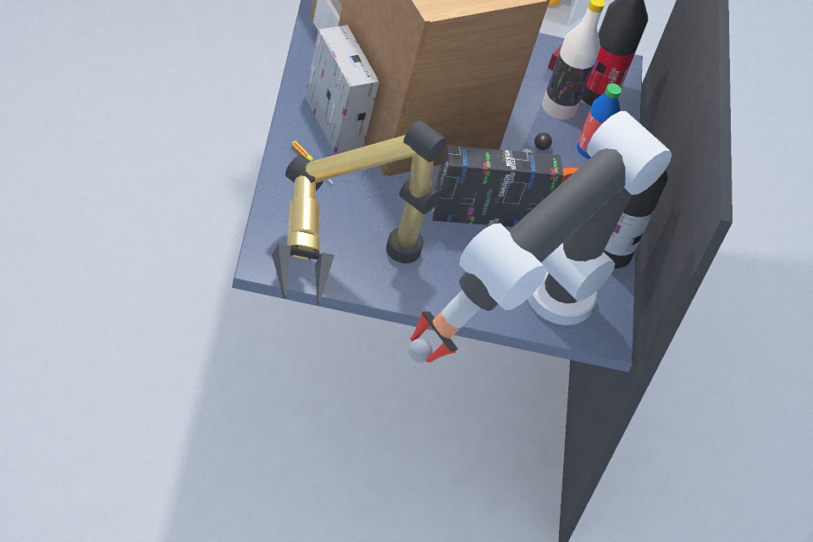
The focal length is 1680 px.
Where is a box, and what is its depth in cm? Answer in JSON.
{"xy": [341, 88], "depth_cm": 328.4}
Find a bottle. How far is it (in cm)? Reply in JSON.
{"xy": [574, 65], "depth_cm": 345.9}
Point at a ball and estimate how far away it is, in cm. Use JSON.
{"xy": [543, 141], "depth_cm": 347.9}
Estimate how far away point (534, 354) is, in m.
3.984
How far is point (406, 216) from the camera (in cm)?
316.0
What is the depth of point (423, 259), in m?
3.251
